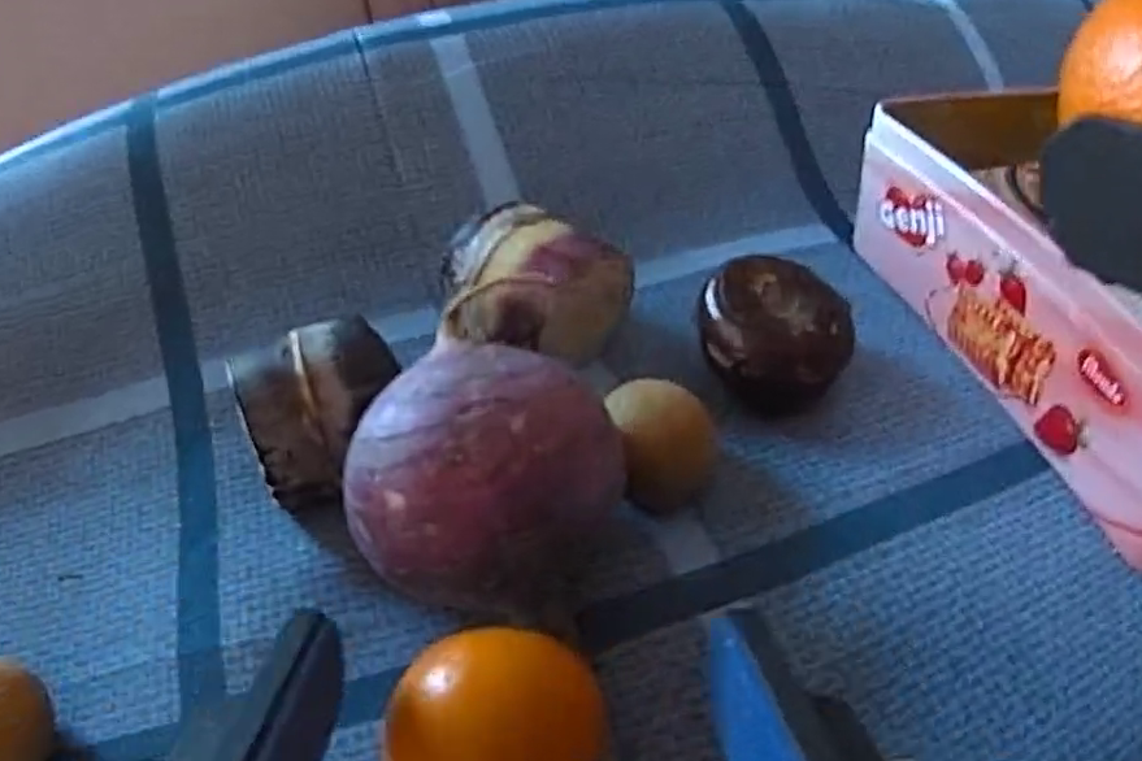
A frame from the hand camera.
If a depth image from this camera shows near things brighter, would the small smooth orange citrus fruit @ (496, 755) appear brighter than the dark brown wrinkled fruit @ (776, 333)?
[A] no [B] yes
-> B
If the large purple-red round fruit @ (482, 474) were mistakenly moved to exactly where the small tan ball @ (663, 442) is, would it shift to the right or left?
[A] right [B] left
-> A
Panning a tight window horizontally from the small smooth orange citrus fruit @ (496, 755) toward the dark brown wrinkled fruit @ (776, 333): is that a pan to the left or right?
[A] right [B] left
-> A
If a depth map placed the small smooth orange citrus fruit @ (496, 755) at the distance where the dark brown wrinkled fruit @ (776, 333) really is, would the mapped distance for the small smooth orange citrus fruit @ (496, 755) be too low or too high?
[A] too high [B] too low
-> A
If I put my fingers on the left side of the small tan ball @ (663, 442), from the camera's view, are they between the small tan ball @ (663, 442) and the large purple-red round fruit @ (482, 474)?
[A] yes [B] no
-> A
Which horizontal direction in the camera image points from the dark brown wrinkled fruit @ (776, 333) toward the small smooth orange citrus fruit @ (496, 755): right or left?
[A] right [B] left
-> B
